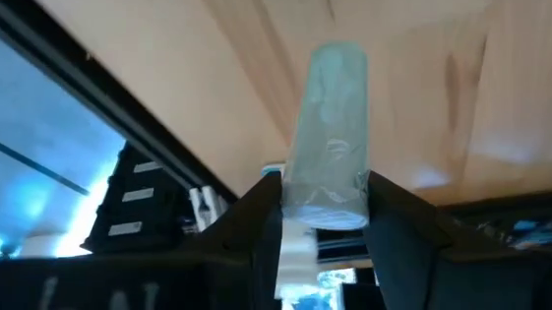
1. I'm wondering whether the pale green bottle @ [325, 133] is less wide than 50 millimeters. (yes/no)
Yes
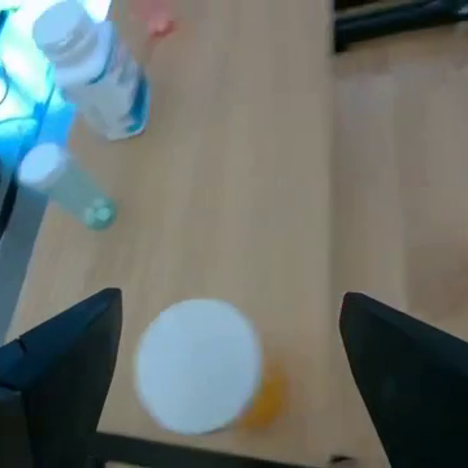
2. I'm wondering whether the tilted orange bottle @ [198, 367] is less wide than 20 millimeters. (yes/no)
No
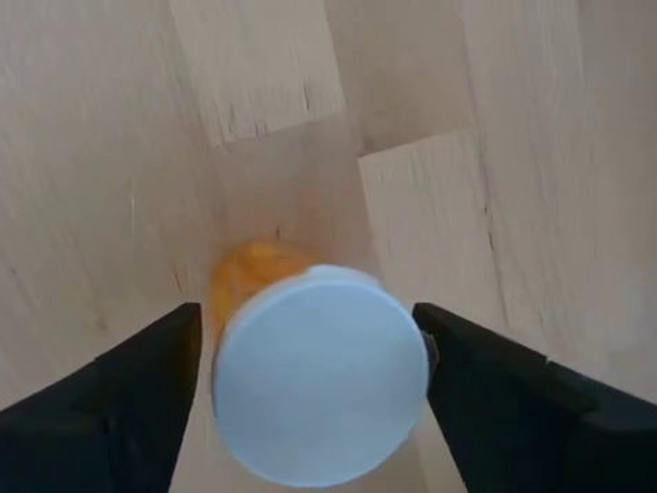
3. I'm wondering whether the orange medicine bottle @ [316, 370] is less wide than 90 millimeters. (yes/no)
Yes
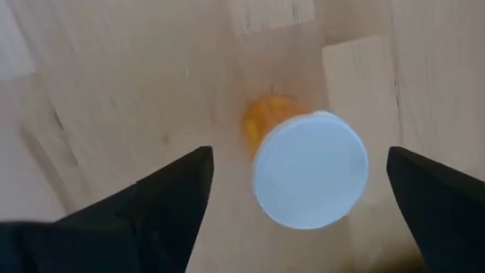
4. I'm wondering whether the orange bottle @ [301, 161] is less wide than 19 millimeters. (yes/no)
No
